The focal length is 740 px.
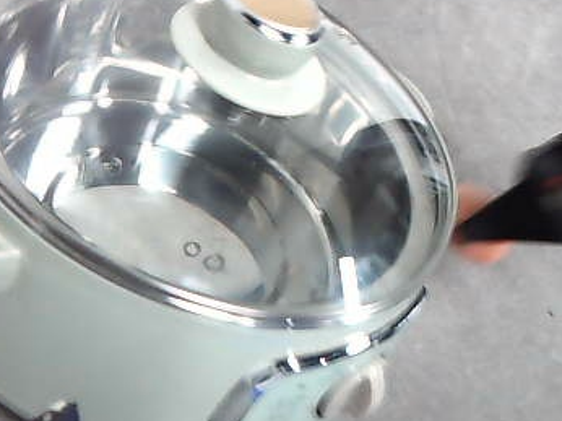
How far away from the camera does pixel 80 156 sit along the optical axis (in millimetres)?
425

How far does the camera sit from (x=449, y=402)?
0.466m

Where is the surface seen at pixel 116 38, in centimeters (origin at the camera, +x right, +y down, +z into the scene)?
(-8.4, -8.7, 39.4)

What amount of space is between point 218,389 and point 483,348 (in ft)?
0.909

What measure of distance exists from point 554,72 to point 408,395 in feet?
1.837

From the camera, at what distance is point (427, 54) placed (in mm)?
769

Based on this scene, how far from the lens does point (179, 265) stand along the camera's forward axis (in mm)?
441

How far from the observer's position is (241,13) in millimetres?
294

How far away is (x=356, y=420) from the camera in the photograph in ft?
1.401

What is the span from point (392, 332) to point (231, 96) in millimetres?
125

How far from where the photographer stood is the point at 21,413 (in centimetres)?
32.6

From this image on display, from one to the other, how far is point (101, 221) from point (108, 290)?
0.183m

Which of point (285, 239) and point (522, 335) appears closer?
point (285, 239)

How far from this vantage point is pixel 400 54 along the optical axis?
744 millimetres

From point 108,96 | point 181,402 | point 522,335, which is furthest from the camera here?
point 522,335

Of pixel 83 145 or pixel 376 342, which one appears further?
pixel 83 145

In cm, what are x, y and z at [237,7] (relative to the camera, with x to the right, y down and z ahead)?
(-1.6, -7.8, 29.5)

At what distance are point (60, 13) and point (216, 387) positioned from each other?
193mm

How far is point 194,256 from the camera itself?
450mm

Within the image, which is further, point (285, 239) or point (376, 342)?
point (285, 239)

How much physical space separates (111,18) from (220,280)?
0.157 metres

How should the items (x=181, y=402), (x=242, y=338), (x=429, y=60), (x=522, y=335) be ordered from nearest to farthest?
(x=242, y=338) < (x=181, y=402) < (x=522, y=335) < (x=429, y=60)

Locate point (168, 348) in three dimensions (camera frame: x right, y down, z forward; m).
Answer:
(-0.042, 0.051, 0.274)
